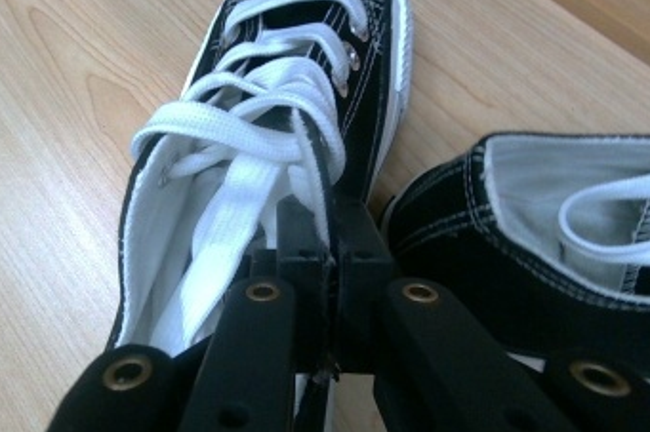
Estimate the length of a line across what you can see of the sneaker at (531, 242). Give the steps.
Actual size ~ 5.6 cm
Endpoints: (530, 354), (532, 136)
Size in the image = sqrt((532 - 530)**2 + (354 - 136)**2) = 218 px
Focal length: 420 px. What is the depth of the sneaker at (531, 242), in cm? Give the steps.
Distance from the camera = focal length * actual size / size in the image = 420 * 5.6 / 218 = 10.8 cm
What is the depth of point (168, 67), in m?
0.208
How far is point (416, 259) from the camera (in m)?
0.101
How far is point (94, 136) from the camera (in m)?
0.200
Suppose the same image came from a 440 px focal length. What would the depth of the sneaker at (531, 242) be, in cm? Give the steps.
Distance from the camera = focal length * actual size / size in the image = 440 * 5.6 / 218 = 11.3 cm
